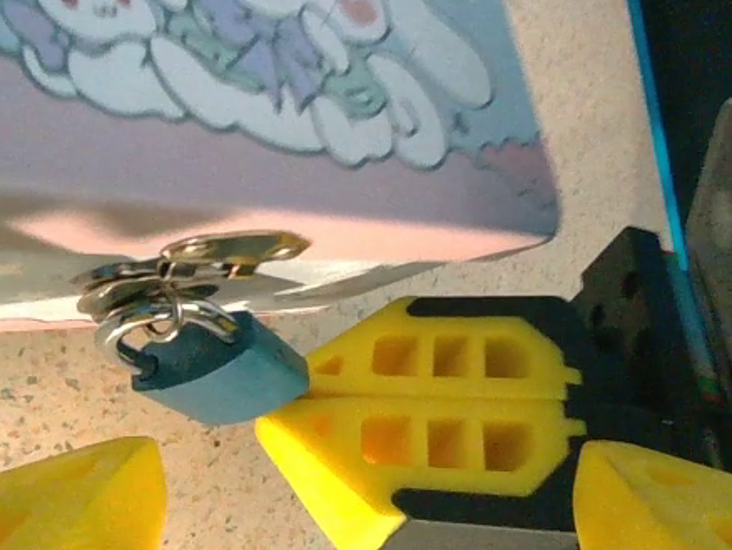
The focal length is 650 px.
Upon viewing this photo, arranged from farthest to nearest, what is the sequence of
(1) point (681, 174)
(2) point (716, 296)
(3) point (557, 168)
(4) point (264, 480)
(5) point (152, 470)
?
(1) point (681, 174) → (3) point (557, 168) → (4) point (264, 480) → (2) point (716, 296) → (5) point (152, 470)

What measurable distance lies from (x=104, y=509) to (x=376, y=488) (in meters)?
0.062

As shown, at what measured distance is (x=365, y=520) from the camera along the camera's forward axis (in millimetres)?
129

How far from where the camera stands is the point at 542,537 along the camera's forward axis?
0.397 ft

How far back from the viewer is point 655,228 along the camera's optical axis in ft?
1.685

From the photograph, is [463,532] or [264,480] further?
[264,480]

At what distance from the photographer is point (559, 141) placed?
38.6 centimetres

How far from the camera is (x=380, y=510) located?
124 mm

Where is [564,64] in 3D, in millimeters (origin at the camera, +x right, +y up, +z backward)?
(125, 133, -402)

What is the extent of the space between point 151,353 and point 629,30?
51.0 cm

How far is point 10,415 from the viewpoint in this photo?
0.147 metres

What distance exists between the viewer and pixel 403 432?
0.446ft

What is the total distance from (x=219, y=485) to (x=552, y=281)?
0.234 meters

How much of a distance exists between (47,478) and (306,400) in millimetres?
67

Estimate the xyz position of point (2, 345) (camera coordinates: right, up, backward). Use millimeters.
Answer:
(-82, -16, -146)

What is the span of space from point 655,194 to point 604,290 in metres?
0.401

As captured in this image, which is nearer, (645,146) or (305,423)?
(305,423)

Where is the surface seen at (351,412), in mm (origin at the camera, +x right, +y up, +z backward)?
(-3, -28, -136)

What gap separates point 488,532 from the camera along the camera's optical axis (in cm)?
12.3

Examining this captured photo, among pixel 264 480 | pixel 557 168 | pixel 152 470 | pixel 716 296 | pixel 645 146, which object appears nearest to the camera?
pixel 152 470

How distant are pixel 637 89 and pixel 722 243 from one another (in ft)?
1.470

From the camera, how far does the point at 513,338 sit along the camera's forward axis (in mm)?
143

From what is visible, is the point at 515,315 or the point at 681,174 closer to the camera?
the point at 515,315
